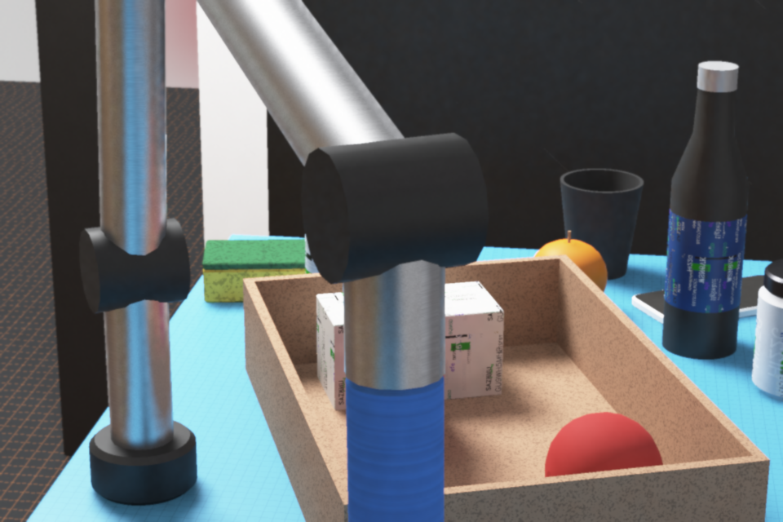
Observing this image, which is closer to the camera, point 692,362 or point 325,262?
point 325,262

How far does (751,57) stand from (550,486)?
34.08 inches

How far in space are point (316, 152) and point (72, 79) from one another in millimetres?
2427

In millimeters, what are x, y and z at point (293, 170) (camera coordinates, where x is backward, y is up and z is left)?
(-1862, 97, 106)

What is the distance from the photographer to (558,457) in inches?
42.10

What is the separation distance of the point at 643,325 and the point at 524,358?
131mm

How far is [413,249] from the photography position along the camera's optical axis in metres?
0.67

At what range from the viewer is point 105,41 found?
1029mm

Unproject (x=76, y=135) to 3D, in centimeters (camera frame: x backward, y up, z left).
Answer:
(-306.8, 22.2, 55.9)

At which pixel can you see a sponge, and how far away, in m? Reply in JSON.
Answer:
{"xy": [247, 263], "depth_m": 1.474}

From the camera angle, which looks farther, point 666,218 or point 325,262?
point 666,218

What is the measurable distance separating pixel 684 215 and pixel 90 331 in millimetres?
2016

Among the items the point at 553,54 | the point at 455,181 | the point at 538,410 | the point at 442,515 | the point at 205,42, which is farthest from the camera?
the point at 205,42

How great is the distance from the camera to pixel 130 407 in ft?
3.68

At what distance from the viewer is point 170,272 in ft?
3.59

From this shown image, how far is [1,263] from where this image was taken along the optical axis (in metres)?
4.32

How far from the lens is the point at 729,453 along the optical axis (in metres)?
1.07

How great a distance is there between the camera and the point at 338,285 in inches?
52.62
